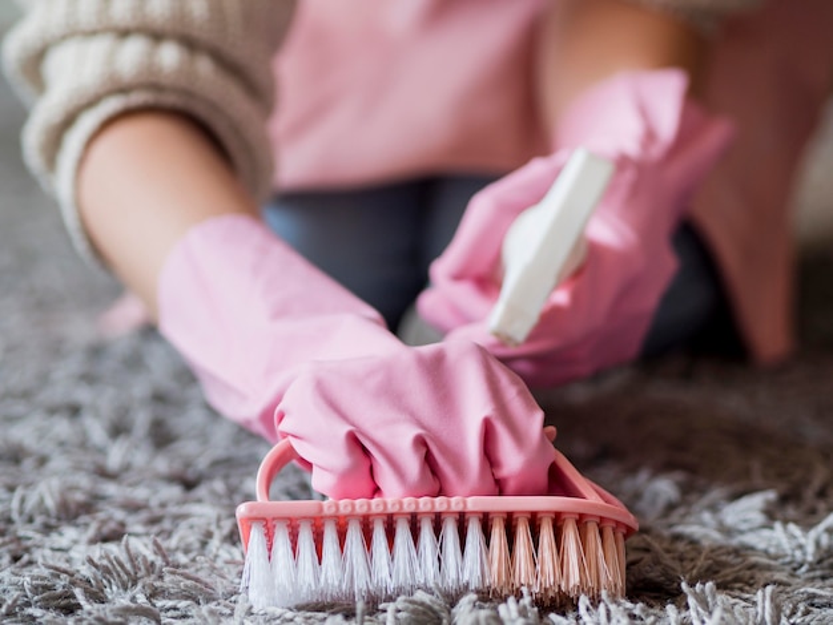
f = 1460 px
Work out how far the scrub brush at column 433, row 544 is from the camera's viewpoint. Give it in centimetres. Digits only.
54.8

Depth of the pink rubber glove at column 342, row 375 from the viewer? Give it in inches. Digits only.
22.2

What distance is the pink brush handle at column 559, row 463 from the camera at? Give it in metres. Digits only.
0.581

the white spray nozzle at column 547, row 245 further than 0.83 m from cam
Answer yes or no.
No

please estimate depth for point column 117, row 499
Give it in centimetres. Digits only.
68.9

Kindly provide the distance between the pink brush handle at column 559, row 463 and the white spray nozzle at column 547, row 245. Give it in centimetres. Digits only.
10.0

